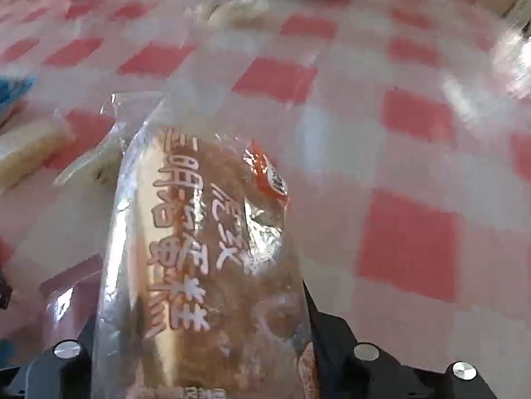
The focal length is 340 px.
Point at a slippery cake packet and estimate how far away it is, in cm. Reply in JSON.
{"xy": [203, 379], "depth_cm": 6.7}
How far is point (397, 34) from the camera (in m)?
0.292
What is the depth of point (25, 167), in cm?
19.2
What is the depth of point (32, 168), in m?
0.197
